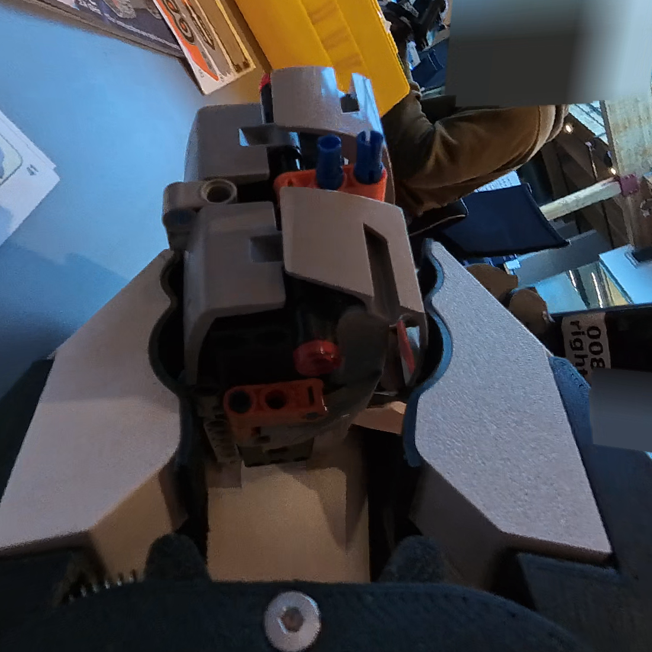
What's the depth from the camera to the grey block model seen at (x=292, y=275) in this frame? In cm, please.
about 7.7 cm
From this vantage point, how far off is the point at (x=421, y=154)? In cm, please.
about 104.0 cm
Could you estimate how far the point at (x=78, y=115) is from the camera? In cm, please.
about 16.4 cm
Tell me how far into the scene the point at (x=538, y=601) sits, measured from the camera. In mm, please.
about 59 mm
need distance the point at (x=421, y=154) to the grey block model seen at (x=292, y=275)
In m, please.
about 1.059 m
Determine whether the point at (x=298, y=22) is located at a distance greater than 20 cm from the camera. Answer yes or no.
yes
